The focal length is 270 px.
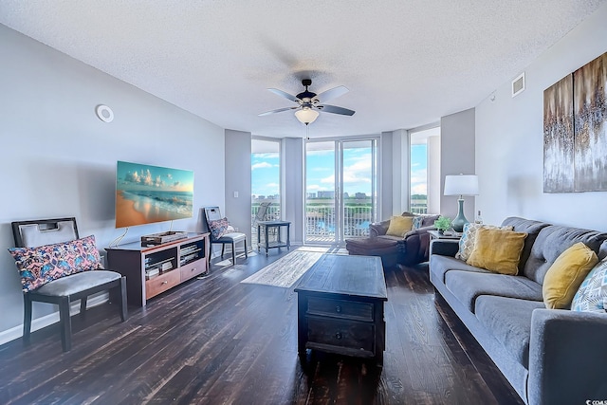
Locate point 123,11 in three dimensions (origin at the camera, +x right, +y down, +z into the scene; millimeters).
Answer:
(-1279, -1356, 1910)

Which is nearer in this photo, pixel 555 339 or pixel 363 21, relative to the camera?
pixel 555 339

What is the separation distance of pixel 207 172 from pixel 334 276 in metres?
3.43

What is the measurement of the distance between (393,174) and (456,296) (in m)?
3.84

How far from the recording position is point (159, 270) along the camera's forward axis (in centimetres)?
311

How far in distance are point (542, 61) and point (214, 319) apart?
12.9 feet

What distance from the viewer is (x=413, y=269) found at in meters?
4.14

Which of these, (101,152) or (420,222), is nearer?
(101,152)

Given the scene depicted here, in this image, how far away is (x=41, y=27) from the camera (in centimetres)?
211

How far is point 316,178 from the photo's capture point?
6.27m

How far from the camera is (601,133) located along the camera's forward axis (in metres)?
1.87

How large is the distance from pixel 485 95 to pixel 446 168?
1.26 m

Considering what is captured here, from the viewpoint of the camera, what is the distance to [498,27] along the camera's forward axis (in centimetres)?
211

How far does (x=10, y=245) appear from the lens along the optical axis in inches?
85.2

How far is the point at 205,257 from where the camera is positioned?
12.9ft

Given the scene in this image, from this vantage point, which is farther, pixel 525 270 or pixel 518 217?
pixel 518 217

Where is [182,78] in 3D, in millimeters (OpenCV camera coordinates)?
(-1345, -1382, 2986)

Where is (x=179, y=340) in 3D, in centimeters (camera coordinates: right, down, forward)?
(-98, 110, 213)

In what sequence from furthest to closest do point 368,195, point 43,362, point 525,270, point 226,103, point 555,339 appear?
point 368,195 > point 226,103 > point 525,270 > point 43,362 > point 555,339

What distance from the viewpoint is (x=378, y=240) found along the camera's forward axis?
4.43 metres

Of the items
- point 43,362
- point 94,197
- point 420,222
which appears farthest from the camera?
point 420,222

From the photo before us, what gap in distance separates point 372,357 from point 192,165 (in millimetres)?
3791

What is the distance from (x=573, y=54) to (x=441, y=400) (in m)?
2.77
